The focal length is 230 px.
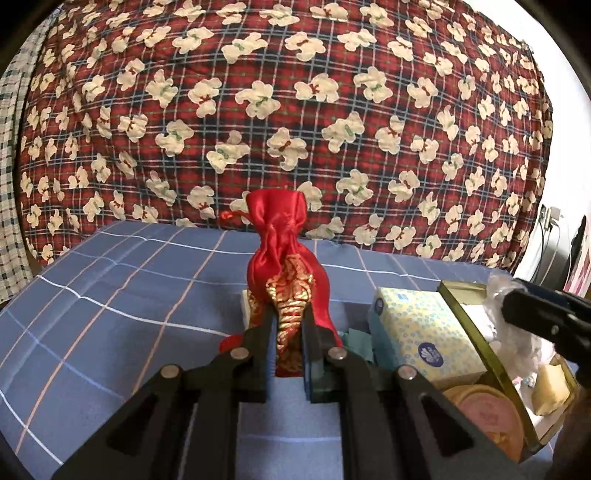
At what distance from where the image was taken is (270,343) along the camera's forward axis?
3.45 inches

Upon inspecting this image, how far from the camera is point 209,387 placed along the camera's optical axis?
0.06 meters

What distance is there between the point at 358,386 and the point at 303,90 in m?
0.40

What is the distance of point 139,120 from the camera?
1.007ft

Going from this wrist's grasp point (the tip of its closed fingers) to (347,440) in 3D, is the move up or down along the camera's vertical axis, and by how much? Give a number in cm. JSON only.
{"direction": "down", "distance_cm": 1.6}

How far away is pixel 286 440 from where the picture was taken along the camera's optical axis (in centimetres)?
12.1

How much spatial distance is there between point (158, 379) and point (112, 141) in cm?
50.2

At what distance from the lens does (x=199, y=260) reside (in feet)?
1.08

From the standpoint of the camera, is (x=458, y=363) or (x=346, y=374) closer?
(x=346, y=374)

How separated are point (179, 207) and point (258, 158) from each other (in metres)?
0.20

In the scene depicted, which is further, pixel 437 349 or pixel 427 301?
pixel 427 301

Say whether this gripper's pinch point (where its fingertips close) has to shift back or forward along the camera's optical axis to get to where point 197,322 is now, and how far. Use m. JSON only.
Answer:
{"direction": "forward", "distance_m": 0.083}

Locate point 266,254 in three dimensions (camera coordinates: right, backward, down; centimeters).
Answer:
(-1.3, -12.8, 0.1)

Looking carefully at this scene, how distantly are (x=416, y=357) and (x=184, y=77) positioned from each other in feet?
1.67

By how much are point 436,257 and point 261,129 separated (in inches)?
20.26

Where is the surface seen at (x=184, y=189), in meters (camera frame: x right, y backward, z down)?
(-0.204, -0.394, -0.122)

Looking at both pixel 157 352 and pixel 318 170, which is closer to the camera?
pixel 157 352

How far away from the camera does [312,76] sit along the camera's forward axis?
0.983 ft

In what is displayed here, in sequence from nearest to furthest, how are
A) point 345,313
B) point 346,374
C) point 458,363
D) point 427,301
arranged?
point 346,374, point 458,363, point 427,301, point 345,313

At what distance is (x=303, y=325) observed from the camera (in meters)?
0.10

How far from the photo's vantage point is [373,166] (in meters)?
0.38

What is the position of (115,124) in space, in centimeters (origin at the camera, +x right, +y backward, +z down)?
(-35.0, -29.9, -25.8)

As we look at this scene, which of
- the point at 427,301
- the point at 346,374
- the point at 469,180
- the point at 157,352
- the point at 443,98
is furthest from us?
the point at 469,180

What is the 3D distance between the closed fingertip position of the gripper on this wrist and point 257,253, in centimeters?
3.9

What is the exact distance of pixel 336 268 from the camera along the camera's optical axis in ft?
1.22

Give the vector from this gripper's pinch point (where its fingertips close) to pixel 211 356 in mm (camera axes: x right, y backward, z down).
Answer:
(-70, -49, 59)

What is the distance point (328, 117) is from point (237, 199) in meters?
0.22
